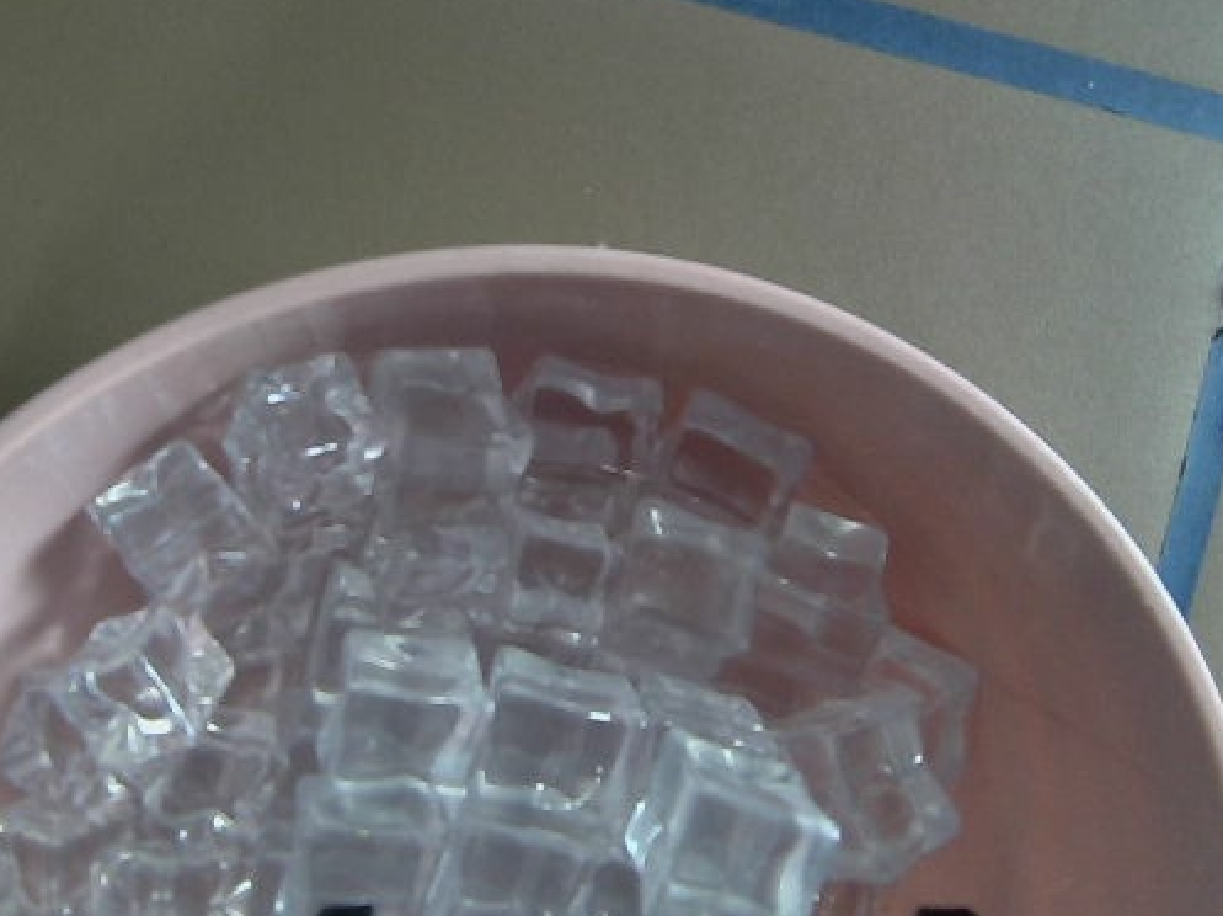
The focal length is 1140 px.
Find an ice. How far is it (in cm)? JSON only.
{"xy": [407, 717], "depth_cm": 18.0}
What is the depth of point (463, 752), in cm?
18.1
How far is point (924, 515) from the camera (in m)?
0.18
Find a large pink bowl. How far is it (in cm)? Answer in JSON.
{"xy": [1108, 806], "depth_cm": 17.4}
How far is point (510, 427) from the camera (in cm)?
18.7
